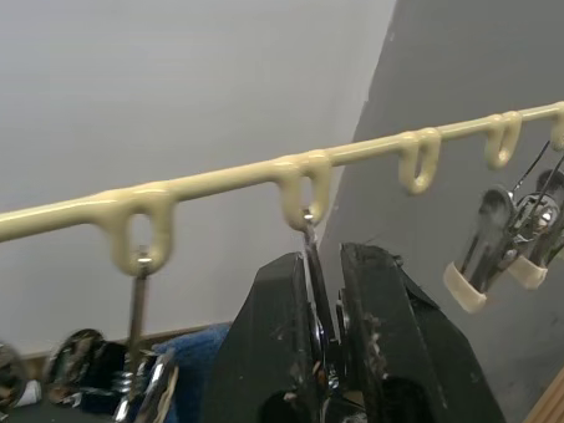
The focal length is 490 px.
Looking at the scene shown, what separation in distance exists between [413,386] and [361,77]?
37.86 inches

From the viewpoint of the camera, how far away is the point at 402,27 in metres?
0.939

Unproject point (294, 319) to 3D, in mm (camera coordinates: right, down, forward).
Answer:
(2, 17, 77)

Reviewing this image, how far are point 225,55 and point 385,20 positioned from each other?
0.316 metres

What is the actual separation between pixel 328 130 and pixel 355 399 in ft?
3.090

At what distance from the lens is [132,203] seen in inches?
3.41

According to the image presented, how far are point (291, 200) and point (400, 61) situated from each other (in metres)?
0.917

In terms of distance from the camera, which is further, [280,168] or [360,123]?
[360,123]

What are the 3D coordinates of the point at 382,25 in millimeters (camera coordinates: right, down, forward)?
(187, -346, 928)

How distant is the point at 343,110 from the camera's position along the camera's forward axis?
0.992m

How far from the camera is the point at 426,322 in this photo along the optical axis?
73 mm

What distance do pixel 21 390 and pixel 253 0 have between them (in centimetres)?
78.1

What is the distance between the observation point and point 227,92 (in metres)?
0.861

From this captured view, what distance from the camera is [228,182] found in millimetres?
98

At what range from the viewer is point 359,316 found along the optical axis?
0.242 feet

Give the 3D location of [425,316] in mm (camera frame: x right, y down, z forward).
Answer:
(22, 16, 75)

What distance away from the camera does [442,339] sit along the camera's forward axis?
7.1cm

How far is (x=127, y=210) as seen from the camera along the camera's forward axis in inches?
3.43

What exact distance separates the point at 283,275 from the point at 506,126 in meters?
0.098
